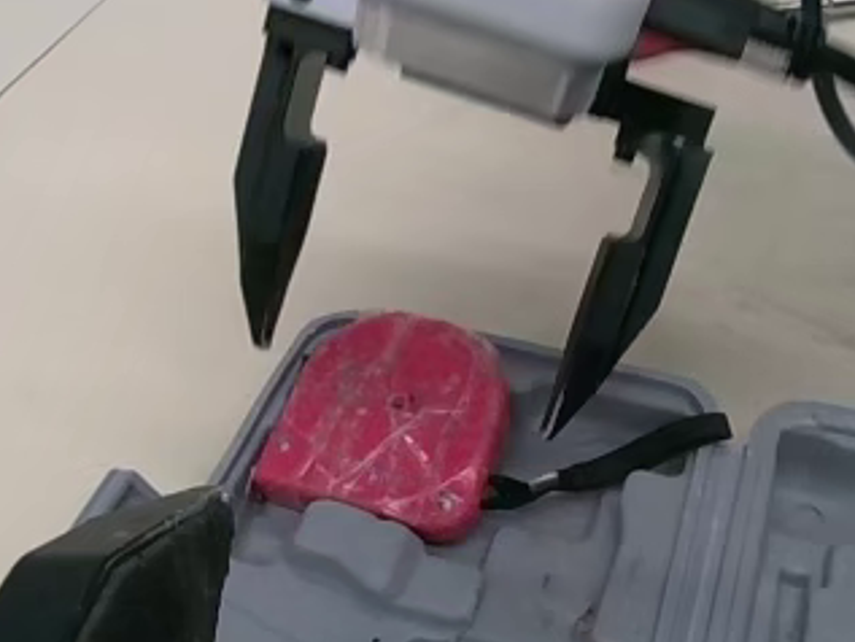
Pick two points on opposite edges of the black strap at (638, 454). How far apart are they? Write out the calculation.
Actual span ≈ 6.5 cm
Endpoints: (483, 502), (728, 427)
Span in the image = √((728 − 483)² + (502 − 427)²) = 256 px
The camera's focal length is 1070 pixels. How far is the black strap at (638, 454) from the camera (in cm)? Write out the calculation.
Distance from the camera = focal length × actual span / span in the image = 1070 × 6.5 / 256 = 27.2 cm
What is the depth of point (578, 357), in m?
0.257
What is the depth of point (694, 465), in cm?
26.9
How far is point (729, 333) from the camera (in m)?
0.325
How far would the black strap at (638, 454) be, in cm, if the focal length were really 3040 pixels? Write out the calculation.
Distance from the camera = focal length × actual span / span in the image = 3040 × 6.5 / 256 = 77.2 cm
